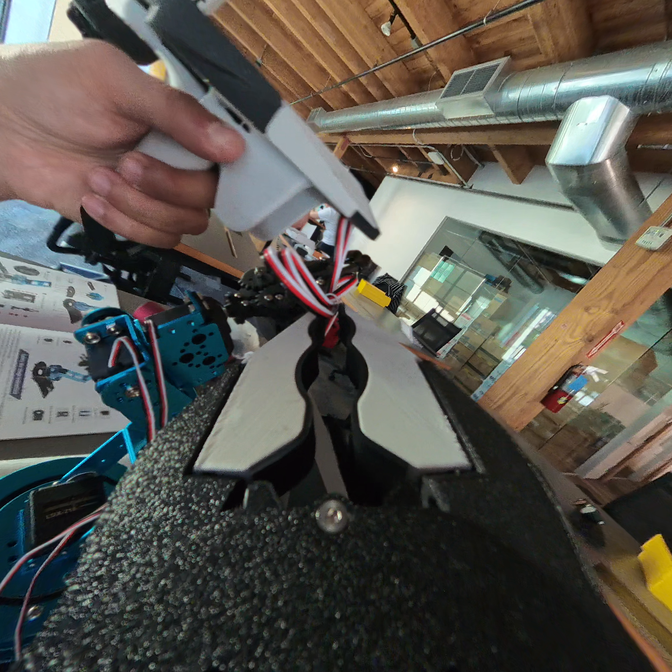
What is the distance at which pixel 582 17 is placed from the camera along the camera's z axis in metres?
2.156

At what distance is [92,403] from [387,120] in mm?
5023

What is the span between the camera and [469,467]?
0.064m

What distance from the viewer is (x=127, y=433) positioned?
198 mm

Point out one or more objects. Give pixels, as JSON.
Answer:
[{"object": "servo wires", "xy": [305, 280]}]

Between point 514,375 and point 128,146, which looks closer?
point 128,146

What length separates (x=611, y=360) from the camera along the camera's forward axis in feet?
9.629

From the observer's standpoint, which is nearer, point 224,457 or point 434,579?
point 434,579

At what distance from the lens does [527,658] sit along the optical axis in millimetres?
37

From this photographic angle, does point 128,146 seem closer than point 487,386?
Yes

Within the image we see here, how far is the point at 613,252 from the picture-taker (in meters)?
3.140

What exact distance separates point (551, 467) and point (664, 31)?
316.3cm

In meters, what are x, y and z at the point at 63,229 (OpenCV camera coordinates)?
(-1.171, -0.458, 1.211)

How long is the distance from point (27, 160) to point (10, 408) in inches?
13.25

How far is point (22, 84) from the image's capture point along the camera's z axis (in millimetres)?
123

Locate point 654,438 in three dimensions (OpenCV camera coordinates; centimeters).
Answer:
(545.4, 174.8, 483.0)

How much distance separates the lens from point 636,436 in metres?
4.458

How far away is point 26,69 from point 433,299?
17.078 feet
